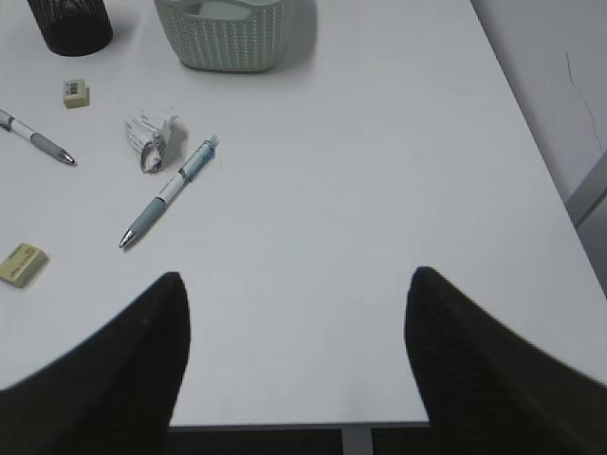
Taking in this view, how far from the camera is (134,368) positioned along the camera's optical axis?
8.4 centimetres

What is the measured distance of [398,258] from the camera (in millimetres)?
393

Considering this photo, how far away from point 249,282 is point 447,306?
29.0 cm

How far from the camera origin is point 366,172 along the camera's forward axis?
0.449 meters

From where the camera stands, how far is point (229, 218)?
0.412 m

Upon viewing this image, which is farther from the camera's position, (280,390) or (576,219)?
(576,219)

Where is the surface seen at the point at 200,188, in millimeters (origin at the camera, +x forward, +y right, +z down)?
(432, -97, -20)

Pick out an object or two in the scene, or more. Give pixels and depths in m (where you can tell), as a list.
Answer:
- black mesh pen holder (68, 24)
- waste paper (151, 138): 0.431 m
- woven basket (228, 33): 0.488 m

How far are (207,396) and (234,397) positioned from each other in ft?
0.062

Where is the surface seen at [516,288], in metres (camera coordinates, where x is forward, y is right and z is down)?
(0.379, 0.171, 0.064)

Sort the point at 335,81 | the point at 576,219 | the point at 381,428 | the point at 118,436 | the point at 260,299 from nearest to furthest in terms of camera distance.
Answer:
the point at 118,436 < the point at 381,428 < the point at 260,299 < the point at 576,219 < the point at 335,81

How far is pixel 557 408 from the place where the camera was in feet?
0.211

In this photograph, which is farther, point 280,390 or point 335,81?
point 335,81

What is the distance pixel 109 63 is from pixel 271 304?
357 mm

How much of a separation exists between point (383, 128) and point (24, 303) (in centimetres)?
36.0

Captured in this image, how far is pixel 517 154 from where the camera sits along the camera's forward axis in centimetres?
47.0

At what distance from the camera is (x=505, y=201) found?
0.433 metres

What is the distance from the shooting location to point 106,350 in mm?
82
